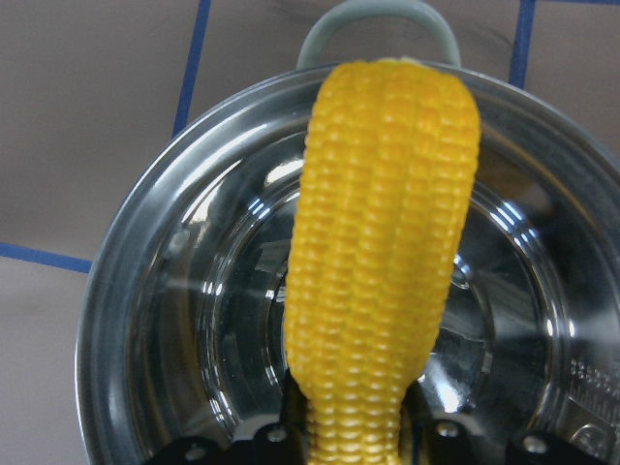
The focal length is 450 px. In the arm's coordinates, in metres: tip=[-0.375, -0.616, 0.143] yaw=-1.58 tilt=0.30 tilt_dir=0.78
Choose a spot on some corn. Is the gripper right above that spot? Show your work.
Corn: at (392, 139)
Going straight down, the gripper lands at: (347, 394)
Offset right in the picture ≈ 0.020 m
Offset up in the picture ≈ 0.077 m
Picture right, in the arm's axes = (cos(yaw), sin(yaw)) = (cos(-1.58), sin(-1.58)) = (-0.009, -1.000)
Picture up, in the arm's axes = (-sin(yaw), cos(yaw)) = (1.000, -0.009)
Move = offset right · picture right + offset up · picture up = 0.020 · (-0.009, -1.000) + 0.077 · (1.000, -0.009) = (0.077, -0.021) m
Target = tip + move = (-0.375, -0.616) + (0.077, -0.021) = (-0.298, -0.637) m
Distance to move = √(0.077² + (-0.021)²) = 0.080 m
Lined up (within 0.02 m)? 0.080 ≥ 0.02, so no
